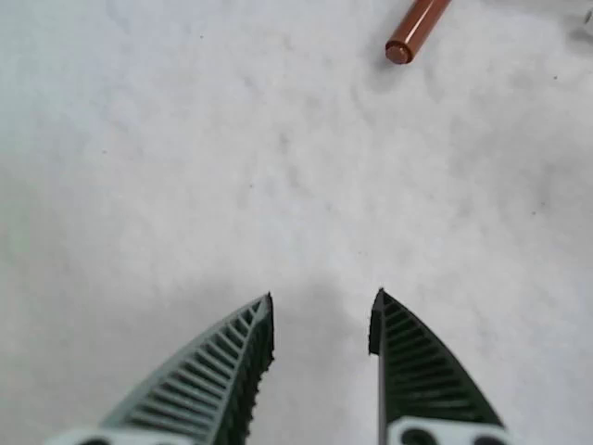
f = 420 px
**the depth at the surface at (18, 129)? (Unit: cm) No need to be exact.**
17

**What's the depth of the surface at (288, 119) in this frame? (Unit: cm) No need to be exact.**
16

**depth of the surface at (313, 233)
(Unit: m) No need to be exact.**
0.15

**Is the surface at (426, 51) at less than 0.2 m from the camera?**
Yep

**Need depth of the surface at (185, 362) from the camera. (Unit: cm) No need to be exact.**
9

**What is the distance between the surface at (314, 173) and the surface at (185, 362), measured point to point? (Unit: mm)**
85

